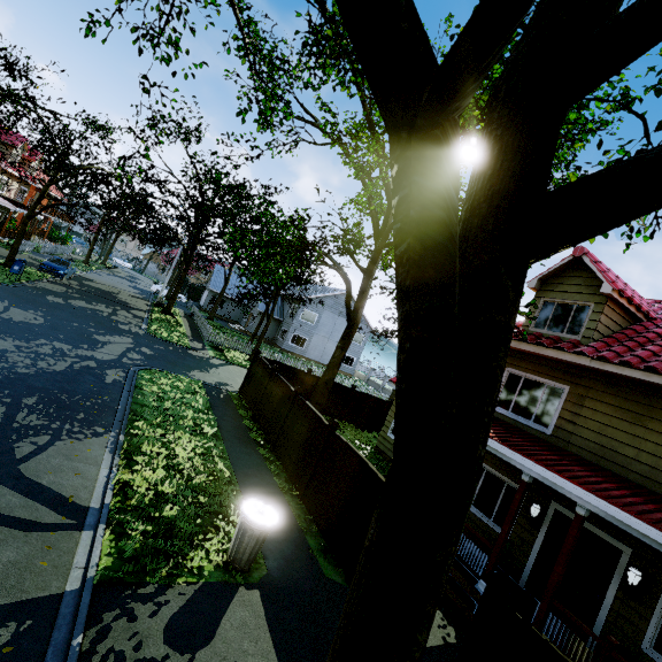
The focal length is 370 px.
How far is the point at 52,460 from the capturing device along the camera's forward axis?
7409 millimetres

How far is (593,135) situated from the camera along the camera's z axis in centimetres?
807

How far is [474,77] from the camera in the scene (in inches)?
56.5

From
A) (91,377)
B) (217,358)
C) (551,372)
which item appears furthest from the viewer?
(217,358)

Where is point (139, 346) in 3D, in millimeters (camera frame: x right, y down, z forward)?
(-9757, 759, 18713)

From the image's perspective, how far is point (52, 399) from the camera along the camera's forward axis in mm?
9739

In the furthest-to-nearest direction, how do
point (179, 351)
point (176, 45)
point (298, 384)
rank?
point (179, 351) > point (298, 384) > point (176, 45)

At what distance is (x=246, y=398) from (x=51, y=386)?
24.5ft

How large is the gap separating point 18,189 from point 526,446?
1858 inches

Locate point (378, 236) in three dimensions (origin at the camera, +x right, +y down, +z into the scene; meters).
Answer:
(2.27, -4.56, 17.43)

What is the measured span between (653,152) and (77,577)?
7.69m

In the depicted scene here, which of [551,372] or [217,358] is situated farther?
[217,358]

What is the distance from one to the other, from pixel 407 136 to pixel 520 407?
11201mm

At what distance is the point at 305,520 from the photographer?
9048 millimetres

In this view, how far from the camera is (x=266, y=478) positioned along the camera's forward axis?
1030cm

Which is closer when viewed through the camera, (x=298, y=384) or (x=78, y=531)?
(x=78, y=531)

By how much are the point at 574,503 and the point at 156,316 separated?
29.2m

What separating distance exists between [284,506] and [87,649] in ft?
16.9

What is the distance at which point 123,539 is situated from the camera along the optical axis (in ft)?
20.2

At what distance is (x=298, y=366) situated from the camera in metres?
31.4

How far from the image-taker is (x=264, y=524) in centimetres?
645

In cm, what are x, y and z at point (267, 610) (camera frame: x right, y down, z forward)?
(-101, 439, 595)

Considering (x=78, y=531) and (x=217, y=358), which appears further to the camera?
(x=217, y=358)
